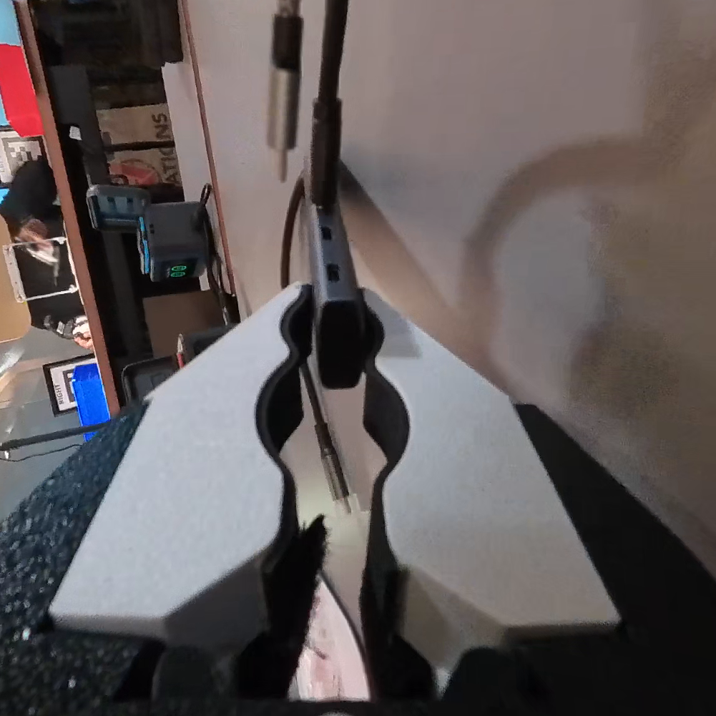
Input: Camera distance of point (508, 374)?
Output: 14.0 cm, roughly.
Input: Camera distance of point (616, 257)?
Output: 10.4 cm, roughly.
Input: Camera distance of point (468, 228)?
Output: 14.2 cm, roughly.
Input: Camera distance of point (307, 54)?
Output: 21.2 cm, roughly.
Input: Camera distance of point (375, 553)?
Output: 7.4 cm, roughly.
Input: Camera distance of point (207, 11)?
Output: 33.5 cm, roughly.
